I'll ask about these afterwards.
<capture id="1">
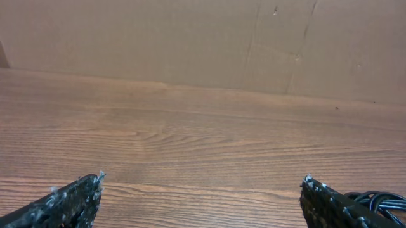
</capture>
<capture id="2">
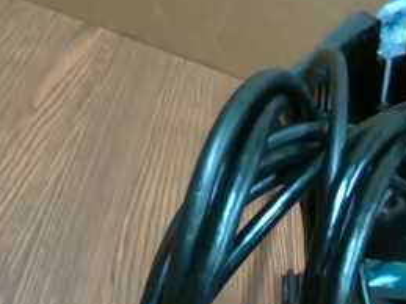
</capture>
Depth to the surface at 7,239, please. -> 52.2 cm.
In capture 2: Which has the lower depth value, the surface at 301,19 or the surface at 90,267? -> The surface at 90,267.
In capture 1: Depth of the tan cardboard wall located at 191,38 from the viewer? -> 55.8 cm.
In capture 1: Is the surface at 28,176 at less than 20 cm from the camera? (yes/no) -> No.
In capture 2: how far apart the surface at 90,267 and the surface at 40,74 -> 33.1 cm.
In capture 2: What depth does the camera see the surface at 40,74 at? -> 73.5 cm.
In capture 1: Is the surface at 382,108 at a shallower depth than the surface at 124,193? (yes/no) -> No.
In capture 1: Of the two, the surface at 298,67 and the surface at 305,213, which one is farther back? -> The surface at 298,67.
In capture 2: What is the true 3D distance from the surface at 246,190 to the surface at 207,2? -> 78.7 cm.
